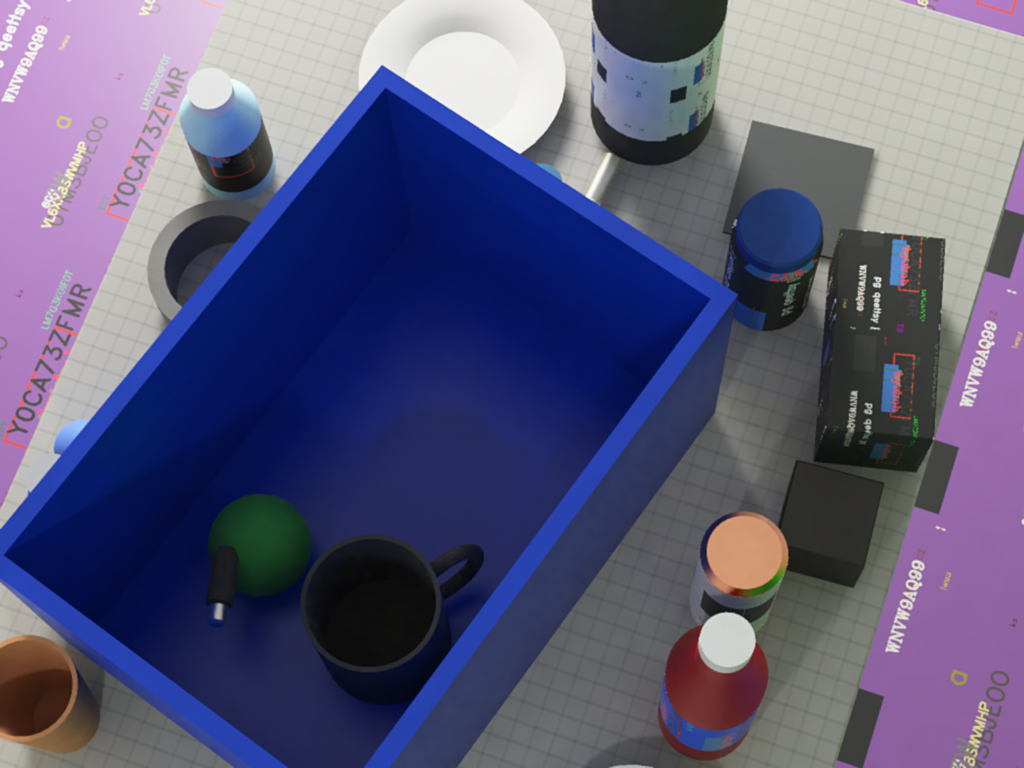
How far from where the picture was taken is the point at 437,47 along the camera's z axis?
151.8cm

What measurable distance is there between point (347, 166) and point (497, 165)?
0.098 meters

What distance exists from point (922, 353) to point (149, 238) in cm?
54.3

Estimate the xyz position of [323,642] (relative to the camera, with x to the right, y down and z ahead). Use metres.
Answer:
(-0.123, 0.168, 1.362)

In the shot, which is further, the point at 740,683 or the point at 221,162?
the point at 221,162

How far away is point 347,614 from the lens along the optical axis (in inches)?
54.35

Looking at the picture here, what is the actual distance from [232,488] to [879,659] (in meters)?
0.820

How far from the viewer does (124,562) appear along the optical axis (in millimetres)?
1361

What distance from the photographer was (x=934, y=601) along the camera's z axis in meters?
2.019

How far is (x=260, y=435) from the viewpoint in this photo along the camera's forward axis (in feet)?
4.681

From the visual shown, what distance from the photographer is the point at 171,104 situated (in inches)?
87.31

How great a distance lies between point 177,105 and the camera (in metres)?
2.217

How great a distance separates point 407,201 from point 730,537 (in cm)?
34.1

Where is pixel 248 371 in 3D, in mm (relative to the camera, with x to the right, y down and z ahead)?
(-170, -8, 1352)

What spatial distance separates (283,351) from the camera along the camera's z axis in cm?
138.8

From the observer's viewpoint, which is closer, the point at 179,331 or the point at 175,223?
the point at 179,331

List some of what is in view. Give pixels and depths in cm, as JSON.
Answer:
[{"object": "plate", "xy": [475, 62], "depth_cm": 151.3}, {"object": "bottle", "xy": [227, 136], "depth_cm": 140.2}]

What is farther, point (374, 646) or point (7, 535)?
point (374, 646)
